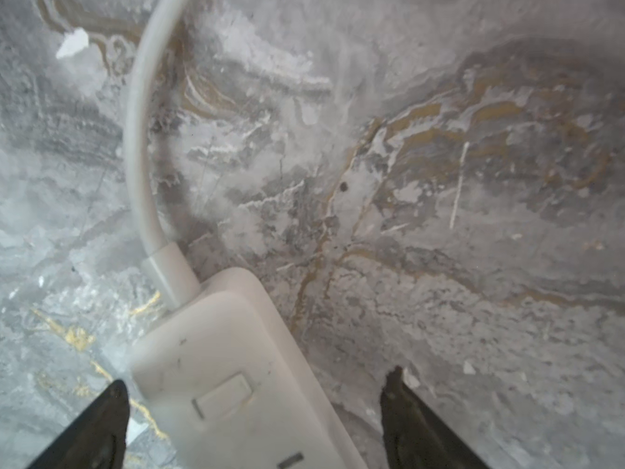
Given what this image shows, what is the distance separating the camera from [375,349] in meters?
0.116

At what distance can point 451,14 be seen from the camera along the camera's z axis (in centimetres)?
10.6

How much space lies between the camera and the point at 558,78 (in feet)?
0.367

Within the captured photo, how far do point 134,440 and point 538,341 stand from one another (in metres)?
0.147

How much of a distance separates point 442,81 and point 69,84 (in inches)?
4.98

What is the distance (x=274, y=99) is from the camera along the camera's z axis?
4.04 inches

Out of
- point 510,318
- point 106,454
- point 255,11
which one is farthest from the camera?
point 510,318

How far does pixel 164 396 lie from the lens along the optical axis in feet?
0.268

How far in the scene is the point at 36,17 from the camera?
3.56 inches

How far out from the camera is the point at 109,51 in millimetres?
95

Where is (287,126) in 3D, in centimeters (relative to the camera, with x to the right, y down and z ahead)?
(-0.9, -3.4, 10.4)

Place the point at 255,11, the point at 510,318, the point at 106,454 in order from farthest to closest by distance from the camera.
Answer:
1. the point at 510,318
2. the point at 255,11
3. the point at 106,454

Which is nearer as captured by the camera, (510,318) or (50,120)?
(50,120)

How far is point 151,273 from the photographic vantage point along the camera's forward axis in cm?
9.5

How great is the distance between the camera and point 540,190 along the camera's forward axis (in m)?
0.116

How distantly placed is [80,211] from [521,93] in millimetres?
153

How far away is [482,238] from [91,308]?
0.139 meters

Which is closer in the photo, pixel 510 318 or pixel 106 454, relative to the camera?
pixel 106 454

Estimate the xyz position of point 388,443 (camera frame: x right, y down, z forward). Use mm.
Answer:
(21, 56, 98)

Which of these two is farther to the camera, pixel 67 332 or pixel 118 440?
pixel 67 332

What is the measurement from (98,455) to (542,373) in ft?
0.454

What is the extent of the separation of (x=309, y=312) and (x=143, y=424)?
2.91 inches

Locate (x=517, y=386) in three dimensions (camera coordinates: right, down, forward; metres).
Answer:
(0.068, 0.048, 0.123)
